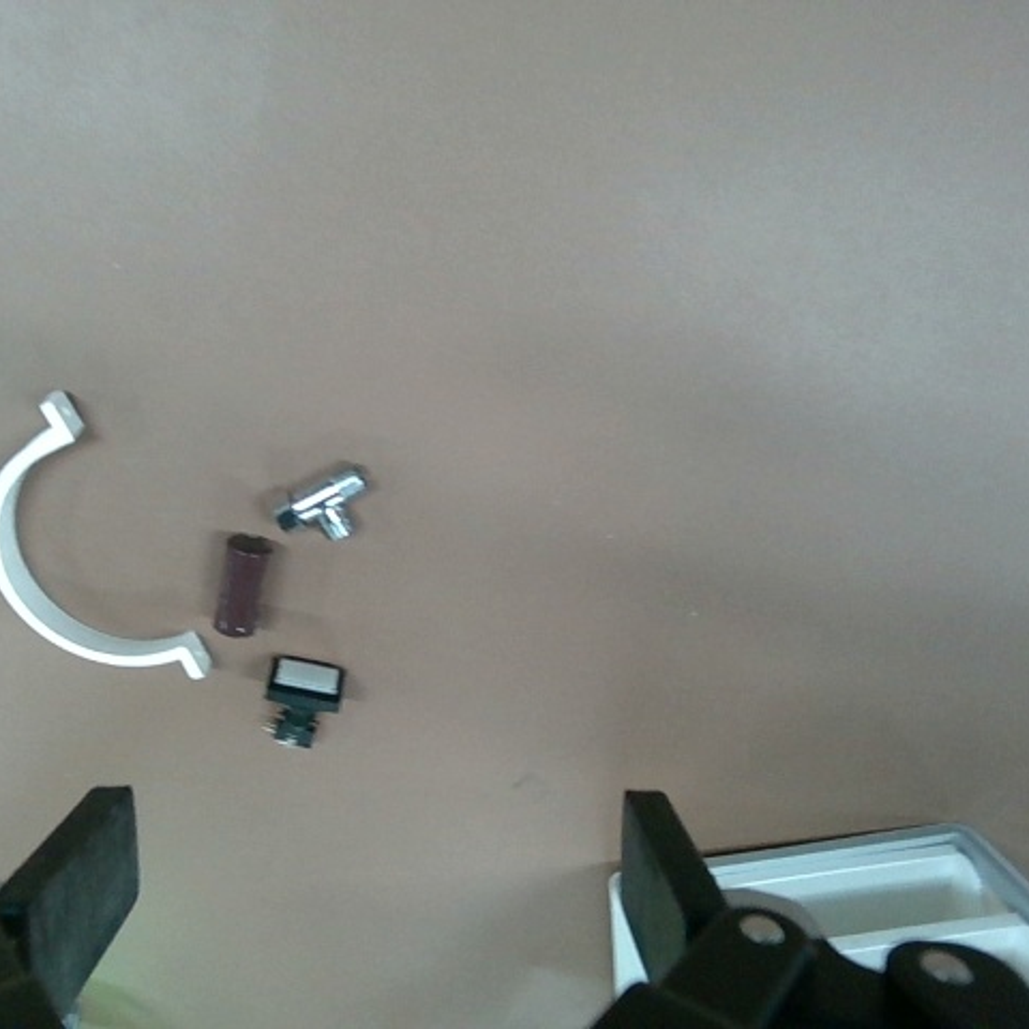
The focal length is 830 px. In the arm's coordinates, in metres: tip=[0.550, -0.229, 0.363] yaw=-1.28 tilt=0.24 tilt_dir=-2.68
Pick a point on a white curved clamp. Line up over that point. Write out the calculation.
White curved clamp: pixel (9, 562)
Where the gripper would land: (387, 432)
Gap right in the image ≈ -0.240 m
Gap up in the image ≈ -0.074 m
Image right, in the arm's axes = (cos(yaw), sin(yaw)) = (cos(-1.28), sin(-1.28)) = (0.287, -0.958)
Image up, in the arm's axes = (-sin(yaw), cos(yaw)) = (0.958, 0.287)
Move = gap right × image right + gap up × image up = -0.240 × (0.287, -0.958) + (-0.074) × (0.958, 0.287) = (-0.140, 0.209) m
Target = tip + move = (0.550, -0.229) + (-0.140, 0.209) = (0.410, -0.020) m
Length of the move = √((-0.140)² + 0.209²) = 0.252 m
Lined up before moving (within 0.02 m)? 0.252 ≥ 0.02, so no
